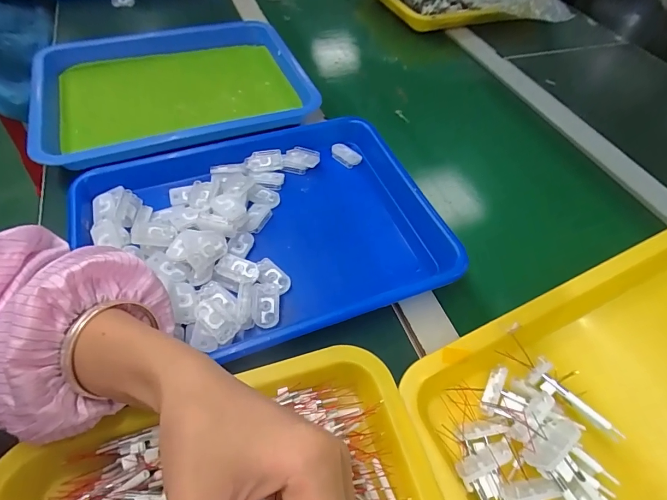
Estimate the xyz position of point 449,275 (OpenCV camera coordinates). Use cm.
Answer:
(10.1, 2.2, 33.2)

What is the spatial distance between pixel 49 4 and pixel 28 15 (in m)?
0.074

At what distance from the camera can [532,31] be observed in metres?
0.721

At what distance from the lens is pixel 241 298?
0.322 metres

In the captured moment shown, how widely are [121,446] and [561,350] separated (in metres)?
0.331

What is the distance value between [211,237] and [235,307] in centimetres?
6.9

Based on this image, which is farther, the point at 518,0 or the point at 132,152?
the point at 518,0

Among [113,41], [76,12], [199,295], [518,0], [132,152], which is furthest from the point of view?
[76,12]

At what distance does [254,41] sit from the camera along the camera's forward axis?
59.6 cm

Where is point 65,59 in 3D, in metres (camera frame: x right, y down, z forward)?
(-0.410, -0.292, 0.582)

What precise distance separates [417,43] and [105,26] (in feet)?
2.029

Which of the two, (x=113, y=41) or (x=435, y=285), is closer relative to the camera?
(x=435, y=285)

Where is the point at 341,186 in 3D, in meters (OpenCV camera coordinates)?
(0.009, -0.074, 0.442)

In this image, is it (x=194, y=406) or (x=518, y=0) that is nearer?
(x=194, y=406)

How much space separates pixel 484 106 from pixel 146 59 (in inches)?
24.26

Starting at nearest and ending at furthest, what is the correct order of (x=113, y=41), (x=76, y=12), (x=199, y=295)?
(x=199, y=295), (x=113, y=41), (x=76, y=12)

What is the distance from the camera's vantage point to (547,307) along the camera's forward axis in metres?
0.301

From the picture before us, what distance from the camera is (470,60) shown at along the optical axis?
69.9 centimetres

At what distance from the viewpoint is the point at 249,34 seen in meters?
0.583

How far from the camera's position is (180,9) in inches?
30.70

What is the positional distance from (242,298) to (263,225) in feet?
0.292

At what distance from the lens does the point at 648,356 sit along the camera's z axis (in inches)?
12.06

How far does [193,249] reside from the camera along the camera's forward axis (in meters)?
0.325
